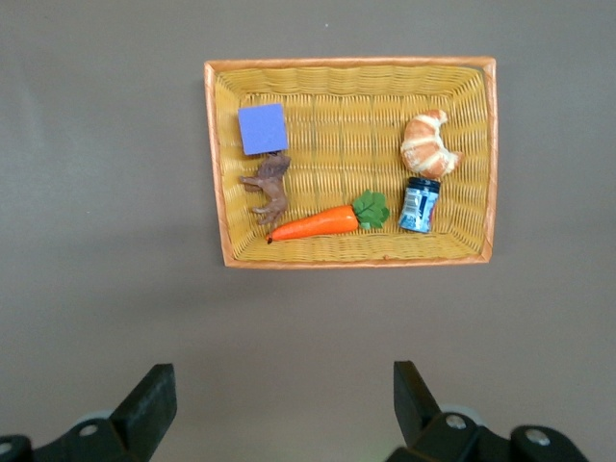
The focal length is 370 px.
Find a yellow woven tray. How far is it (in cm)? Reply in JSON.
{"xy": [349, 106], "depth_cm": 55.0}
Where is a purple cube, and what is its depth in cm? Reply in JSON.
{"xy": [262, 122], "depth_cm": 49.7}
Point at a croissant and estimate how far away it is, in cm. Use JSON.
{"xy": [424, 153], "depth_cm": 52.7}
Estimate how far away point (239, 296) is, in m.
0.587
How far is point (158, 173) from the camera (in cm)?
56.4
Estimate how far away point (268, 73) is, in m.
0.492
